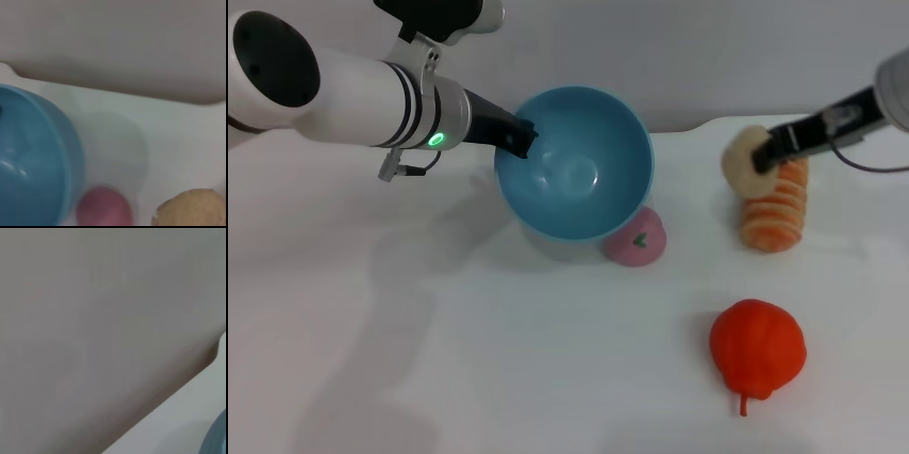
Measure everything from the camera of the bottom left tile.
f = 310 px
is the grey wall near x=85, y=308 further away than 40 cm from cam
No.

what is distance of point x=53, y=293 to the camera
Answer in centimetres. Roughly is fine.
22 cm.

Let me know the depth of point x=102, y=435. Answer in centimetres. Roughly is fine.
37 cm.

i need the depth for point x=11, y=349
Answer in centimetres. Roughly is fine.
22 cm.

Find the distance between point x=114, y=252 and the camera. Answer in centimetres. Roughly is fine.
24 cm.

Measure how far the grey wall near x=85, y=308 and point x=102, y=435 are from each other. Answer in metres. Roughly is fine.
0.19 m.

